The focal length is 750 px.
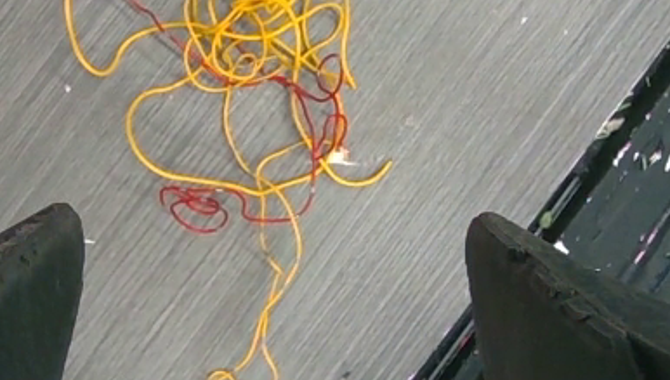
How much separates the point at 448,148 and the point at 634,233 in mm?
111

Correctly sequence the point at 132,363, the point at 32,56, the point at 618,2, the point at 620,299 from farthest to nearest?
the point at 618,2, the point at 132,363, the point at 32,56, the point at 620,299

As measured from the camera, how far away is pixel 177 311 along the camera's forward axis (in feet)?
1.152

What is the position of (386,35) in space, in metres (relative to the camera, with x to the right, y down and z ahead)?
(0.024, -0.073, 0.353)

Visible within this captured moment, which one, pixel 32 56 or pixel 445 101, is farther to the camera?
pixel 445 101

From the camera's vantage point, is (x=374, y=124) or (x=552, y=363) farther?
(x=374, y=124)

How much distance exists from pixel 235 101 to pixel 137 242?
7.8 cm

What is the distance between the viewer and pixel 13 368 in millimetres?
110

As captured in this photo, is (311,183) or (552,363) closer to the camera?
(552,363)

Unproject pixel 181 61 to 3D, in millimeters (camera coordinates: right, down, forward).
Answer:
(-70, -58, 333)

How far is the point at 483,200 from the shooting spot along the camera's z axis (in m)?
0.378

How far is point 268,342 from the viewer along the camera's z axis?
1.192 feet

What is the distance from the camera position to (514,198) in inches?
15.01

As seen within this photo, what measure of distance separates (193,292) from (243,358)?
0.041 meters

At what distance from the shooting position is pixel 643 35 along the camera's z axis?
1.259 ft

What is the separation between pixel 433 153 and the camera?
1.206 feet

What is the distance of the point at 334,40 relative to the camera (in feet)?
1.140

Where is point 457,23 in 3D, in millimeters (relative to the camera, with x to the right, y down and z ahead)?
(58, -80, 360)

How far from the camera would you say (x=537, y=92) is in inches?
14.78

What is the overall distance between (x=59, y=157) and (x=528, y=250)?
0.852 ft

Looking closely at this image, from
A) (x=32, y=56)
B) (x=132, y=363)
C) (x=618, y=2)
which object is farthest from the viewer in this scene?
(x=618, y=2)

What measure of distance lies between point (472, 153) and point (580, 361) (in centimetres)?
28.2
